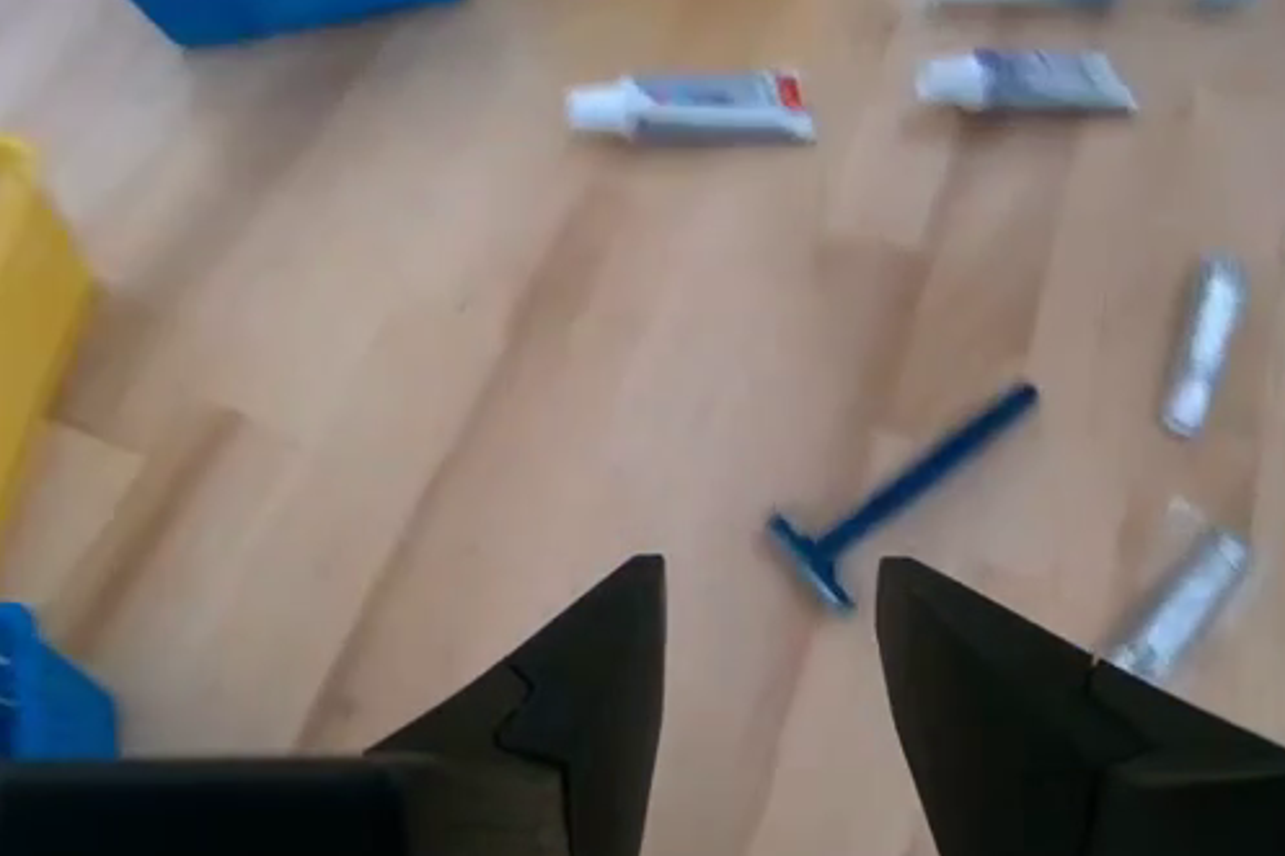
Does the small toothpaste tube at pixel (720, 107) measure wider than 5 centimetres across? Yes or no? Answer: no
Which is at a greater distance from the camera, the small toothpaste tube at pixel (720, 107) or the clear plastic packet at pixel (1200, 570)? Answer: the small toothpaste tube
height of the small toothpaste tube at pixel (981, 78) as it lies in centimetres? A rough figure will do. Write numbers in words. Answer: two centimetres
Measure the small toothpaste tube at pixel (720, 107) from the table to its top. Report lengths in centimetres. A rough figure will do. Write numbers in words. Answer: two centimetres
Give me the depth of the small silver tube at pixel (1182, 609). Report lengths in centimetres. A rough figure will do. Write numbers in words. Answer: twenty-eight centimetres
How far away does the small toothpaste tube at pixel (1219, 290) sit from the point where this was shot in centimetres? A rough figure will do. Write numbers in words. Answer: thirty-two centimetres
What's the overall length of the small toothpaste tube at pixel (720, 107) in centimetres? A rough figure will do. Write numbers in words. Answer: ten centimetres
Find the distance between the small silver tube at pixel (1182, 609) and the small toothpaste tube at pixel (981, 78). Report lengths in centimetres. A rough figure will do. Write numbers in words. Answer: twenty-two centimetres
